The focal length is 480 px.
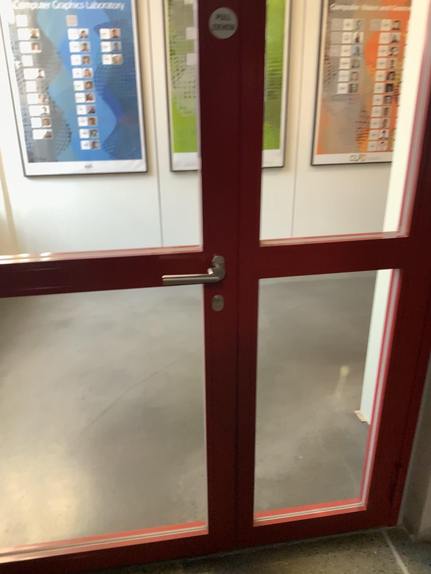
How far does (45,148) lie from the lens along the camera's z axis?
3.60 m

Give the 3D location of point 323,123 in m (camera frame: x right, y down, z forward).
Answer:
(0.85, -1.29, 3.82)

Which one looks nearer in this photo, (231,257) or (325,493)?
(231,257)

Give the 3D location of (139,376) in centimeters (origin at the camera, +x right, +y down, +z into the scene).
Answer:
(-43, 51, 266)

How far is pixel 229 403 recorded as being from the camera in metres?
1.43

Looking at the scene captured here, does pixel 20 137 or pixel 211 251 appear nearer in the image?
pixel 211 251

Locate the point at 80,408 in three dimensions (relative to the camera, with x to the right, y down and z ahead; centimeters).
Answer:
(-68, 62, 241)

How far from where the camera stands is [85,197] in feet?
12.4

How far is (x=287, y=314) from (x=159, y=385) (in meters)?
1.16

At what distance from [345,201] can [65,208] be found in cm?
232

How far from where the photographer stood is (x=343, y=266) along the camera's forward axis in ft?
4.29

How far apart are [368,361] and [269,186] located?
2362mm

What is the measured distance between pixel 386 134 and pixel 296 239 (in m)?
3.08

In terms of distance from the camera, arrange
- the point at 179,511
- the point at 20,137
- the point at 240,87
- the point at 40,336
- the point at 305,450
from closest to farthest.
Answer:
1. the point at 240,87
2. the point at 179,511
3. the point at 305,450
4. the point at 40,336
5. the point at 20,137

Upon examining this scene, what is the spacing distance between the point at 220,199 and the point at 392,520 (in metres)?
1.34

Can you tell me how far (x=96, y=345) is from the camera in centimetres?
298

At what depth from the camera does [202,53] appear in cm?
105

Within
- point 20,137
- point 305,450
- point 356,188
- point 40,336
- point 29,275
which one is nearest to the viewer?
point 29,275

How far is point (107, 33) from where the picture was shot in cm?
332

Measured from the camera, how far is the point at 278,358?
281 centimetres

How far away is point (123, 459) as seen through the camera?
2070 mm

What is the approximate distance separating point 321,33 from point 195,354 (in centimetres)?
254

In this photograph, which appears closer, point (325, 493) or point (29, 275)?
point (29, 275)
